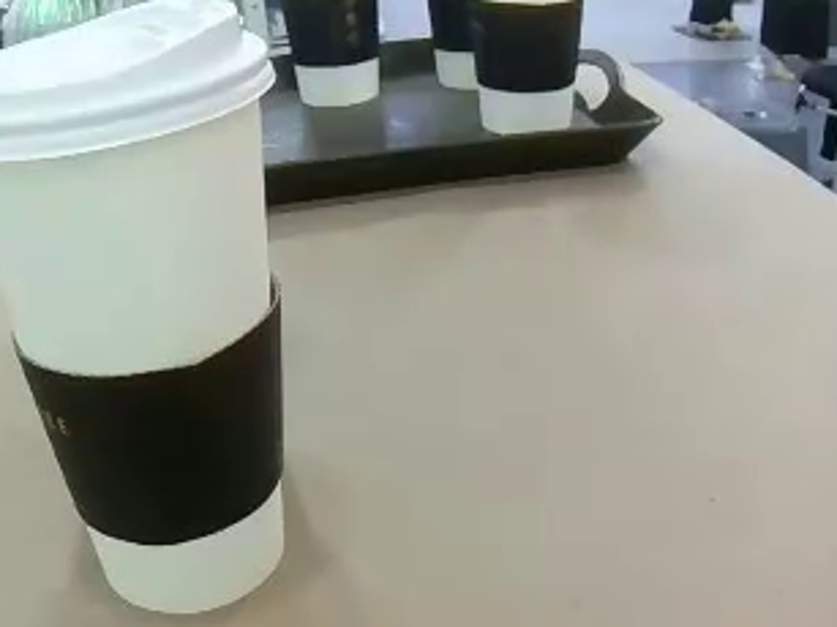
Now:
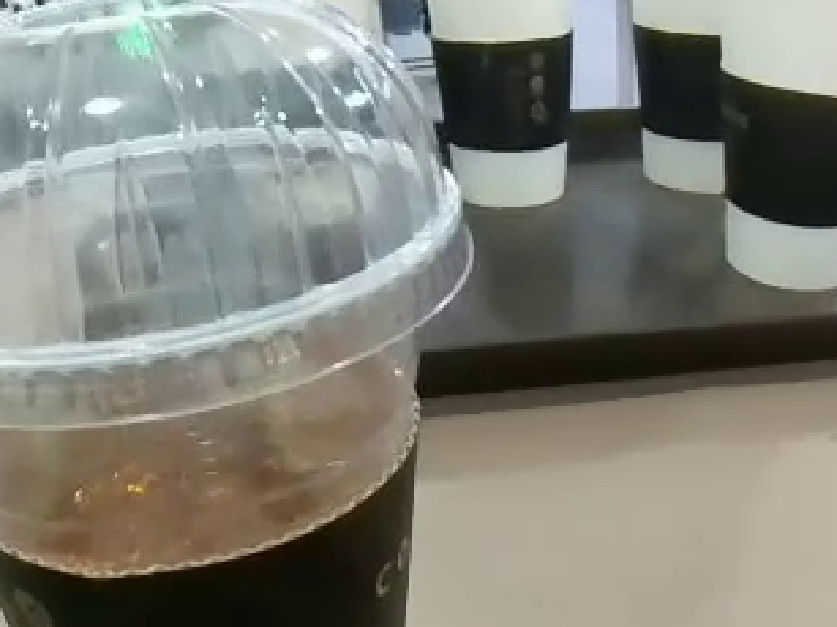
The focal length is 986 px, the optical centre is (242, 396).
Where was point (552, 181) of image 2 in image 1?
[367, 87]
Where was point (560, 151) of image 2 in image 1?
[371, 65]
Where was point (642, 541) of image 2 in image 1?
[398, 255]
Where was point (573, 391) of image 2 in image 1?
[367, 196]
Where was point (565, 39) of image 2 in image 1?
out of view
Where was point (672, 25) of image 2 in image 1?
out of view
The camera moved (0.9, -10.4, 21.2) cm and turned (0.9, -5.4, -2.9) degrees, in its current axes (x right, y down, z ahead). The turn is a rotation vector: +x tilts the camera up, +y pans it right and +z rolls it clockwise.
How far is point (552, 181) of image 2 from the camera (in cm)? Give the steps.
In image 1: (367, 87)
Lens distortion: too large to triangulate
Estimated depth ≈ 50.5 cm
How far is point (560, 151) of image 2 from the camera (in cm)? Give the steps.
In image 1: (371, 65)
Lens distortion: too large to triangulate
Estimated depth ≈ 49.7 cm
